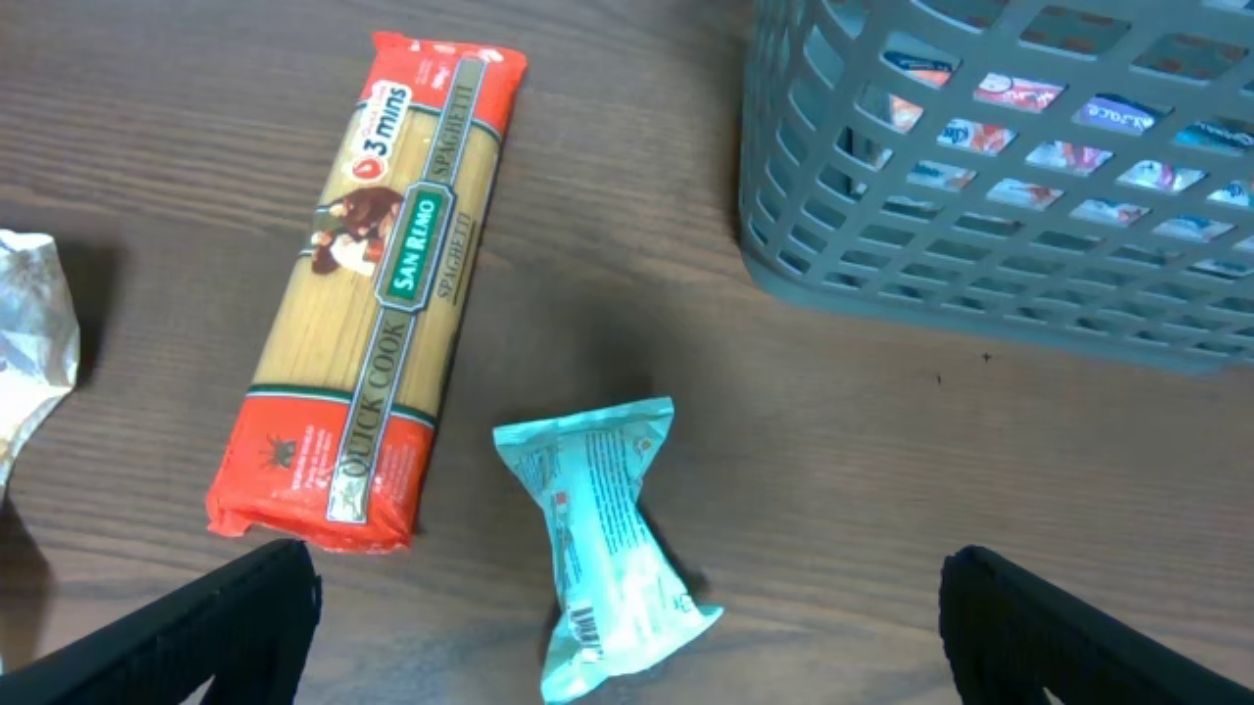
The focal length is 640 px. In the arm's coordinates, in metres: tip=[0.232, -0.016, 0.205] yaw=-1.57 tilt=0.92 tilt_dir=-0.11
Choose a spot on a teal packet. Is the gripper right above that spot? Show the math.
Teal packet: pixel (577, 457)
Where the gripper would land: (557, 633)
Gap right in the picture ≈ 0.003 m
Gap up in the picture ≈ 0.070 m
Picture right, in the arm's axes = (cos(yaw), sin(yaw)) = (cos(-1.57), sin(-1.57)) = (0.001, -1.000)
Picture up, in the arm's axes = (-sin(yaw), cos(yaw)) = (1.000, 0.001)
Move = gap right · picture right + gap up · picture up = 0.003 · (0.001, -1.000) + 0.070 · (1.000, 0.001) = (0.070, -0.003) m
New position = tip + move = (0.232, -0.016) + (0.070, -0.003) = (0.302, -0.019) m
Length of the move = √(0.070² + (-0.003)²) = 0.070 m
Lined up (within 0.02 m)? 0.070 ≥ 0.02, so no
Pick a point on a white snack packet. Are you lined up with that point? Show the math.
White snack packet: pixel (36, 310)
Where the gripper would land: (557, 633)
Gap right in the picture ≈ -0.236 m
Gap up in the picture ≈ 0.123 m
Picture right, in the arm's axes = (cos(yaw), sin(yaw)) = (cos(-1.57), sin(-1.57)) = (0.001, -1.000)
Picture up, in the arm's axes = (-sin(yaw), cos(yaw)) = (1.000, 0.001)
Move = gap right · picture right + gap up · picture up = -0.236 · (0.001, -1.000) + 0.123 · (1.000, 0.001) = (0.123, 0.236) m
New position = tip + move = (0.232, -0.016) + (0.123, 0.236) = (0.355, 0.220) m
Length of the move = √(0.123² + 0.236²) = 0.266 m
Lined up (within 0.02 m)? 0.266 ≥ 0.02, so no
